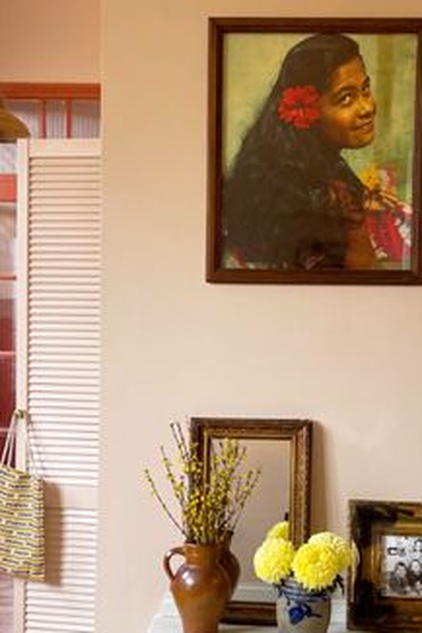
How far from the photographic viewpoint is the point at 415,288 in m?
2.77

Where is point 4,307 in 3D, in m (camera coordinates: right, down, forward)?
(-1.21, -0.05, 5.60)

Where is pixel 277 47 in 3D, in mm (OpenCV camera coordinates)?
(195, -785, 2808)

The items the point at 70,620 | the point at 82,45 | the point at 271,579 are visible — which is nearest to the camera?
the point at 271,579

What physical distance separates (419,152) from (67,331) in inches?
57.1

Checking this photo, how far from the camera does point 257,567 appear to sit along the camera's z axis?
254 centimetres

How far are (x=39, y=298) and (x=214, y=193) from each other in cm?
98

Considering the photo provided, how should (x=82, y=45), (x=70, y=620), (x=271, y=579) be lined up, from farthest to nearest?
(x=82, y=45)
(x=70, y=620)
(x=271, y=579)

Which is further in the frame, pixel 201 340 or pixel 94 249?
pixel 94 249

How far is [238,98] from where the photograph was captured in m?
2.82

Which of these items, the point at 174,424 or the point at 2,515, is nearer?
the point at 174,424

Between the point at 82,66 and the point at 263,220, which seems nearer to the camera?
the point at 263,220

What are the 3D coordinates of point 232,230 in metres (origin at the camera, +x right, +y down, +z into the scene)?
(0.06, -0.25, 2.82)

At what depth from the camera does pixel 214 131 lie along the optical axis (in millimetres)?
2814

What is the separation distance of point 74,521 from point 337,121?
5.64 ft

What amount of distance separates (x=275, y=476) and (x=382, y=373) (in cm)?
45

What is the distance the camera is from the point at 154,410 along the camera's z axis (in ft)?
9.43

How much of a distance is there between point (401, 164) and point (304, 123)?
0.31 m

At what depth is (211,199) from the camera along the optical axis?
9.23 feet

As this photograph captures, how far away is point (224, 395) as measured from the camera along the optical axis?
2848 millimetres

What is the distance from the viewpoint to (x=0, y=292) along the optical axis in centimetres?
558

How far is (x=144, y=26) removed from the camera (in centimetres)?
286

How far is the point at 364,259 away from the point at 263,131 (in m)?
0.48
